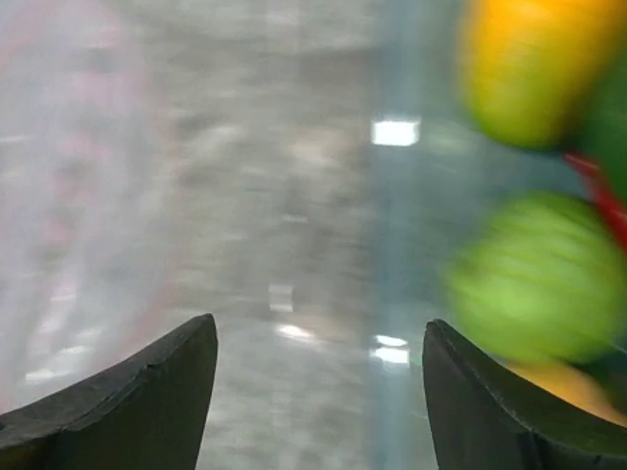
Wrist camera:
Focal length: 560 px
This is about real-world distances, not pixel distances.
The distance separating pixel (196, 191) and pixel (92, 394) is roughly 298 millimeters.
The estimated depth of pixel (472, 178) from the camera is 288 millimeters.
Between pixel (95, 31) and pixel (442, 362), the lens is nearest to pixel (442, 362).
